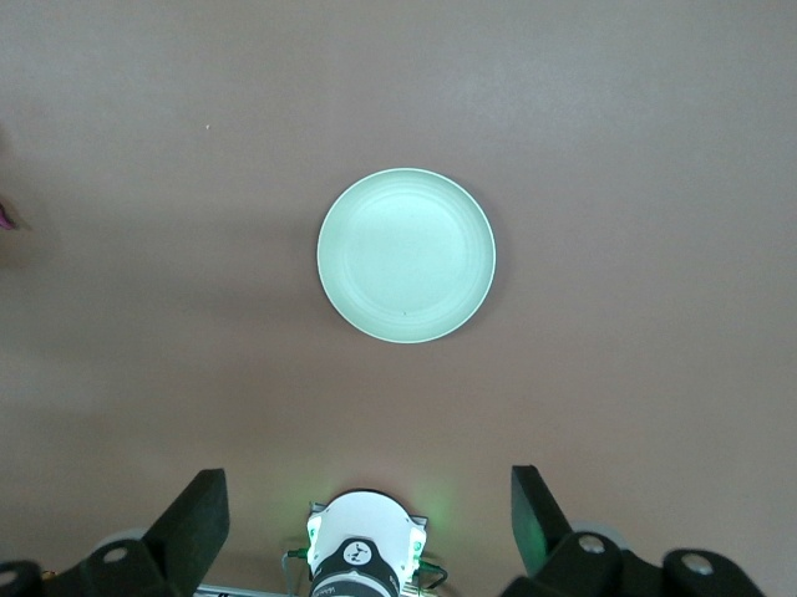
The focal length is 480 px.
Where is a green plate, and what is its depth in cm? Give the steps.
Pixel: (405, 239)
Edges: (318, 255), (495, 255)
Size in pixels = 495 - 318 = 177 px
Real size ≈ 22.4 cm
Depth = focal length · real size / size in pixels = 480 · 22.4 / 177 = 60.7 cm
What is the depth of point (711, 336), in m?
0.630
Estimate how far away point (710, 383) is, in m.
0.649
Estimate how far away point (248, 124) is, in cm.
59.4
